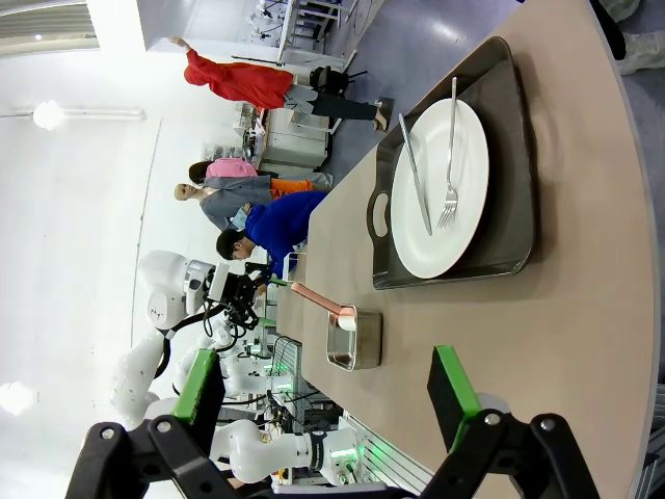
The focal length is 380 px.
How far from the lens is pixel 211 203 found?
3.345m

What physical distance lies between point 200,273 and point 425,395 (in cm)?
50.8

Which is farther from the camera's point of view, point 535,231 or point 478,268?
point 478,268

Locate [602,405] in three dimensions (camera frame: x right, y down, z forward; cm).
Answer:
(22.7, 12.7, 24.3)

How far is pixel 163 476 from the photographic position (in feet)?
0.283

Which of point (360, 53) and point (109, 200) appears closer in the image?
point (360, 53)

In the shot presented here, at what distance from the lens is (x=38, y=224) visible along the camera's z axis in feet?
13.219

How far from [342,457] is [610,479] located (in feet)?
3.144

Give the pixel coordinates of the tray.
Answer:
(520,167)

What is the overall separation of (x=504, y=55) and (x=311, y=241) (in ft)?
3.260

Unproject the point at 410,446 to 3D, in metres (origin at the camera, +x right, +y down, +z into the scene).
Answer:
(0.122, 0.301, 0.536)

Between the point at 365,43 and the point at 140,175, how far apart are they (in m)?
3.426

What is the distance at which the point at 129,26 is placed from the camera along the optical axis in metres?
3.215

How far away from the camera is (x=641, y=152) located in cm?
23.1

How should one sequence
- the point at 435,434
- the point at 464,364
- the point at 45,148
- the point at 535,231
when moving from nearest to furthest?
1. the point at 535,231
2. the point at 464,364
3. the point at 435,434
4. the point at 45,148

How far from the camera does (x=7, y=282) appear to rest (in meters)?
3.748

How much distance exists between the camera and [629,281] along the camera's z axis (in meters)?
0.238

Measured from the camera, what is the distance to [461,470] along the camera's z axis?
75 mm
